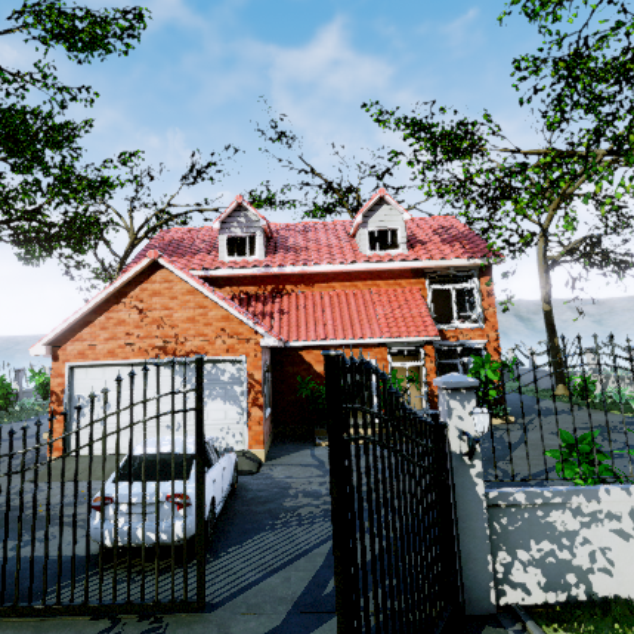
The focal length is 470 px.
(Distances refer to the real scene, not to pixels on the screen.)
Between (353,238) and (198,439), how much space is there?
1703cm

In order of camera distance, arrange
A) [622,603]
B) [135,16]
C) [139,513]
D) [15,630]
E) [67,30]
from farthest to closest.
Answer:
[135,16], [67,30], [139,513], [622,603], [15,630]

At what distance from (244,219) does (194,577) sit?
15232 millimetres

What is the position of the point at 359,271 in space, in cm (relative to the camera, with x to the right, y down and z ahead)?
(171, -200, 1978)

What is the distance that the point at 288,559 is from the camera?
284 inches

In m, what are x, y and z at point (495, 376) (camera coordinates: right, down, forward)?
(6.35, 2.02, 17.74)

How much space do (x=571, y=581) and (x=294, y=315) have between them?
43.6 ft

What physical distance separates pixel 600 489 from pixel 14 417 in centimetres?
2644

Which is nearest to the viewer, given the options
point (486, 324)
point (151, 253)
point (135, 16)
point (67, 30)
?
point (151, 253)

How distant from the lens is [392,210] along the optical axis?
20.0 meters

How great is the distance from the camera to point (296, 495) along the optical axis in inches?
403

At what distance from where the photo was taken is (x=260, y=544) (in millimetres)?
7765

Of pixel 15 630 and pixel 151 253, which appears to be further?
pixel 151 253

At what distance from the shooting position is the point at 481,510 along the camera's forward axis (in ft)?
19.2

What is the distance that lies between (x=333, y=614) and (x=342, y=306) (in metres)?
13.7

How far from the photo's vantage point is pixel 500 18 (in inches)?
567

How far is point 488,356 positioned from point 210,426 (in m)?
10.5

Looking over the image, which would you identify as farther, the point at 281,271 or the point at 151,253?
the point at 281,271

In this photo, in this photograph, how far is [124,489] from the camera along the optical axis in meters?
7.15

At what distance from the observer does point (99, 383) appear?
527 inches

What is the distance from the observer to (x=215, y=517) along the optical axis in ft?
27.0

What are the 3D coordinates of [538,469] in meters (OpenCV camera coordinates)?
(5.17, 3.51, 11.92)

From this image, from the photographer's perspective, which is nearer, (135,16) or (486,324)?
(135,16)
